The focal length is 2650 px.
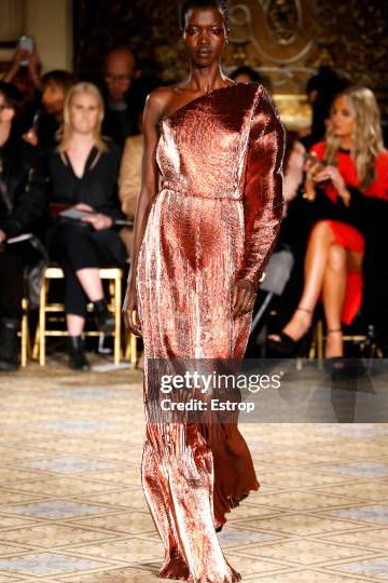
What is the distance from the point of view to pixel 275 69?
18.7m

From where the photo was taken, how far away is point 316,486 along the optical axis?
8758mm

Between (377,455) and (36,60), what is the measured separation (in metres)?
7.84

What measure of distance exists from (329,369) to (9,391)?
1729 mm

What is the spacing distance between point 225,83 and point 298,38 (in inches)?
478

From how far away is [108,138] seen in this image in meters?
14.9

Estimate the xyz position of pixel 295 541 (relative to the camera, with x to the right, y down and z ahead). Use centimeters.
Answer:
(28, 69, 734)

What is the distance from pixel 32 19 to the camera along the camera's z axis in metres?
18.1

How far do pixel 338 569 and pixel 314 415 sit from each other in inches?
191

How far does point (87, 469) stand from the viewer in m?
9.26

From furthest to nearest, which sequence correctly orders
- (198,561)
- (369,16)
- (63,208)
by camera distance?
1. (369,16)
2. (63,208)
3. (198,561)

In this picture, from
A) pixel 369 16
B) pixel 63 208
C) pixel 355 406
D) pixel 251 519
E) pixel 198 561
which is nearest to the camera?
pixel 198 561

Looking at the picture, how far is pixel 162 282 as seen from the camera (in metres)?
6.66

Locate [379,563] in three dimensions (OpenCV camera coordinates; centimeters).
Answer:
(48, 70, 687)

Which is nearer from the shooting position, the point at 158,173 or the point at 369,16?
the point at 158,173

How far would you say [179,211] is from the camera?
6675 mm

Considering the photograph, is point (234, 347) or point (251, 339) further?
point (251, 339)

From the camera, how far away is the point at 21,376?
542 inches

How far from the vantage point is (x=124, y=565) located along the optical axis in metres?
6.86

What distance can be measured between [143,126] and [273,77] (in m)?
11.9

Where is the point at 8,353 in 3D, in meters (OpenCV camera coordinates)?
(-0.98, 0.33, 14.04)

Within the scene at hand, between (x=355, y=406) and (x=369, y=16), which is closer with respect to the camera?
(x=355, y=406)

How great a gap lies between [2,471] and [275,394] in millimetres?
3857
